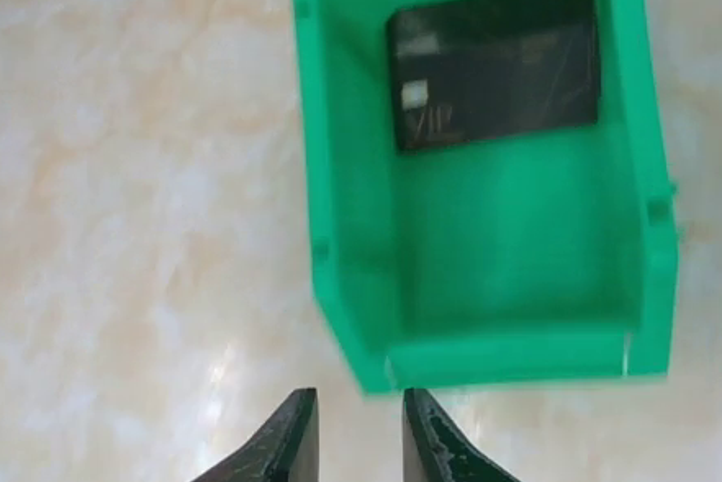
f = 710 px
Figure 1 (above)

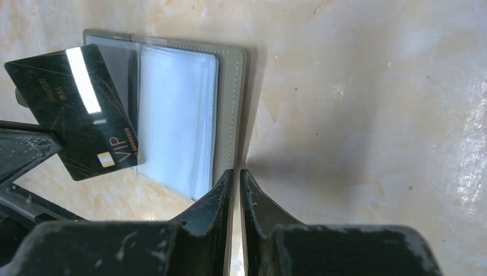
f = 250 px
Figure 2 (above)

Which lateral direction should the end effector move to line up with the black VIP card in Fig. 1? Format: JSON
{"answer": "right"}
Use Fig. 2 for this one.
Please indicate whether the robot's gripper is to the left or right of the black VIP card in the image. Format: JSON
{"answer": "right"}
